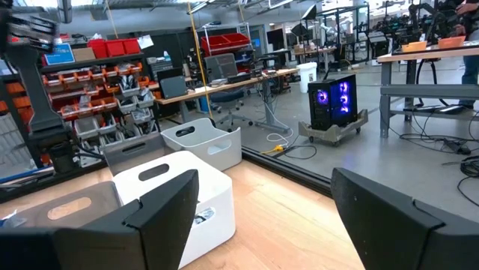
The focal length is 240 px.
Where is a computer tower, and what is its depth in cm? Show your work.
Location: (333, 102)
Endpoints: (331, 78), (335, 124)
Size in pixels = √((335 - 331)² + (124 - 78)²) = 46 px
True size ≈ 46.9 cm
Depth = focal length × true size / size in pixels = 240 × 46.9 / 46 = 244.7 cm
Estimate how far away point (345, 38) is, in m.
4.406
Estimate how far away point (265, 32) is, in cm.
447.6
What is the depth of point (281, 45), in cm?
443.8
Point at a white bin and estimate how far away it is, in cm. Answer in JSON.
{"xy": [213, 143], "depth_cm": 51.8}
